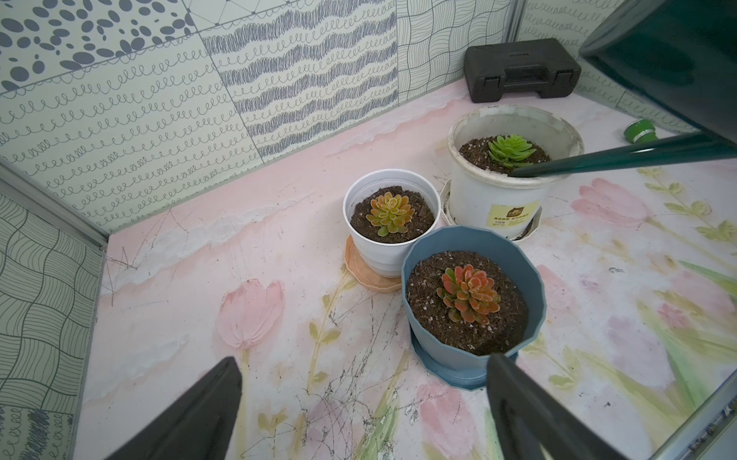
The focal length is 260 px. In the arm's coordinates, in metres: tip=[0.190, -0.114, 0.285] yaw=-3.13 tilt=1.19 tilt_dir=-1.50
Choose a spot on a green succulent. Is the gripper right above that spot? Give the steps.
Green succulent: at (511, 150)
Where the gripper would land: (400, 435)
Error right in the image ≈ 0.191 m
Error up in the image ≈ 0.294 m
Image right, in the arm's axes = (cos(yaw), sin(yaw)) = (cos(-3.13), sin(-3.13)) = (-1.000, -0.012)
Image up, in the arm's axes = (-sin(yaw), cos(yaw)) = (0.012, -1.000)
Move = error right × image right + error up × image up = 0.191 × (-1.000, -0.012) + 0.294 × (0.012, -1.000) = (-0.187, -0.296) m
Target = tip + move = (0.190, -0.114) + (-0.187, -0.296) = (0.003, -0.410) m
Length of the move = √((-0.187)² + (-0.296)²) = 0.350 m
Lined up (within 0.02 m)? 0.350 ≥ 0.02, so no
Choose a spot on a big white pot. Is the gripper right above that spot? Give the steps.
Big white pot: at (494, 199)
Where the gripper would land: (400, 435)
Error right in the image ≈ 0.154 m
Error up in the image ≈ 0.229 m
Image right, in the arm's axes = (cos(yaw), sin(yaw)) = (cos(-3.13), sin(-3.13)) = (-1.000, -0.012)
Image up, in the arm's axes = (-sin(yaw), cos(yaw)) = (0.012, -1.000)
Move = error right × image right + error up × image up = 0.154 × (-1.000, -0.012) + 0.229 × (0.012, -1.000) = (-0.151, -0.231) m
Target = tip + move = (0.190, -0.114) + (-0.151, -0.231) = (0.039, -0.345) m
Length of the move = √((-0.151)² + (-0.231)²) = 0.276 m
Lined up (within 0.02 m)? 0.276 ≥ 0.02, so no
